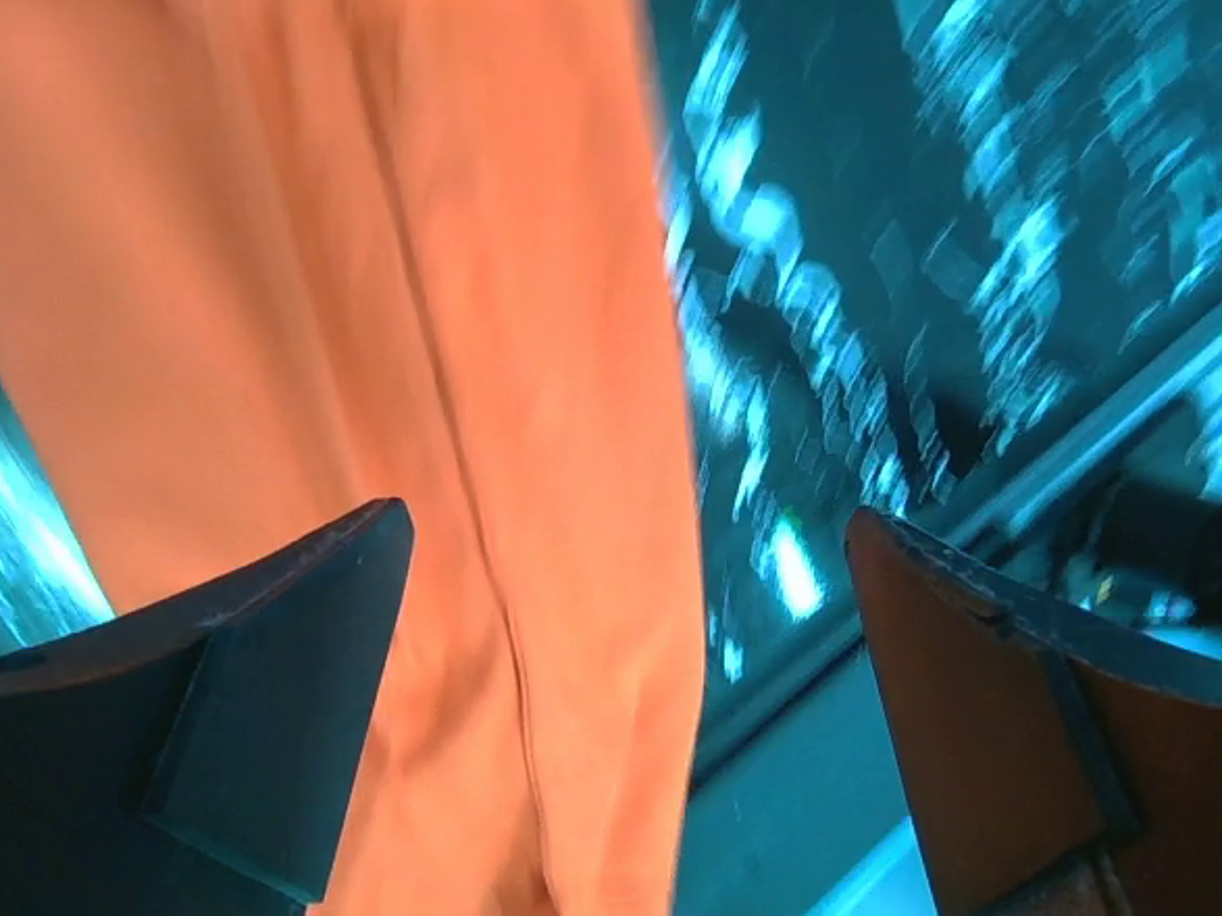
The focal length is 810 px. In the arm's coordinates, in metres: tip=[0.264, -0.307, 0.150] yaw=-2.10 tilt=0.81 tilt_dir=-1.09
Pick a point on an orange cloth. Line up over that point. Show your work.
Orange cloth: at (317, 238)
Spot straight below the gripper: (425, 406)
Gap right in the image ≈ -0.030 m
Gap up in the image ≈ 0.053 m
Image right, in the arm's axes = (cos(yaw), sin(yaw)) = (cos(-2.10), sin(-2.10)) = (-0.505, -0.863)
Image up, in the arm's axes = (-sin(yaw), cos(yaw)) = (0.863, -0.505)
Move = gap right × image right + gap up × image up = -0.030 × (-0.505, -0.863) + 0.053 × (0.863, -0.505) = (0.061, -0.001) m
Goal = tip + move = (0.264, -0.307) + (0.061, -0.001) = (0.325, -0.308) m
Length of the move = √(0.061² + (-0.001)²) = 0.061 m
Lined up to begin with (within 0.02 m)? 0.061 ≥ 0.02, so no
